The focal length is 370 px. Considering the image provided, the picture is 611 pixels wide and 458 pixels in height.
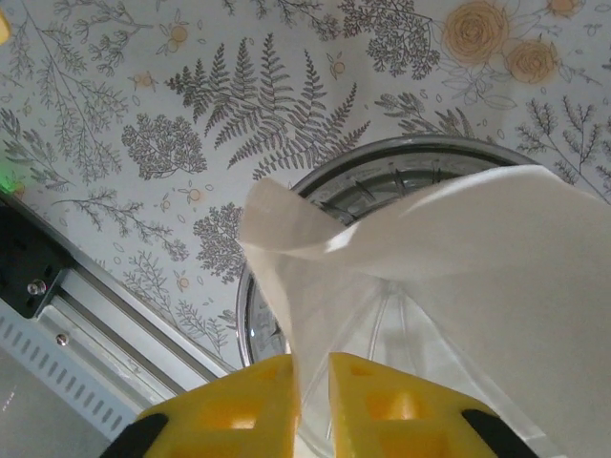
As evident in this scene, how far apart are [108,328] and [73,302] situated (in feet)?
0.132

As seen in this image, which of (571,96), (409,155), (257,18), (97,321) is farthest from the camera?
(97,321)

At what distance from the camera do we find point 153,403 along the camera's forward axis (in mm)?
321

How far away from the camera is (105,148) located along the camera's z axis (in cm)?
30.2

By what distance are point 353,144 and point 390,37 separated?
3.00 inches

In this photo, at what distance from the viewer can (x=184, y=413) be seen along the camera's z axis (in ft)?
0.208

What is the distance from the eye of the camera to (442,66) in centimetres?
25.0

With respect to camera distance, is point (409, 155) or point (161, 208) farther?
point (161, 208)

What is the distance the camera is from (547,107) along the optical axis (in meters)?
0.242

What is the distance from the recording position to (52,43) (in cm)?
30.0

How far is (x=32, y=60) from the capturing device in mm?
305

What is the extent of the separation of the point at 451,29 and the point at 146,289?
0.990 feet

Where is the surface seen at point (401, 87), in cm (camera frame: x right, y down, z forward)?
(6.4, -9.8, 25.7)

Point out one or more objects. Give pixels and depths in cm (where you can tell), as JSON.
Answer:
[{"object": "dripper", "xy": [382, 157], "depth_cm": 9.9}, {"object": "coffee filter", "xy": [449, 258]}]

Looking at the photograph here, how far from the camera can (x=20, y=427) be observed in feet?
1.156

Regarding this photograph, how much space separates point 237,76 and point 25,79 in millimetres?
187

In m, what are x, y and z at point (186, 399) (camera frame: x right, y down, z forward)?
(-0.022, 0.031, 0.068)

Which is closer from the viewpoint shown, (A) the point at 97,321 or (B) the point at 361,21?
(B) the point at 361,21
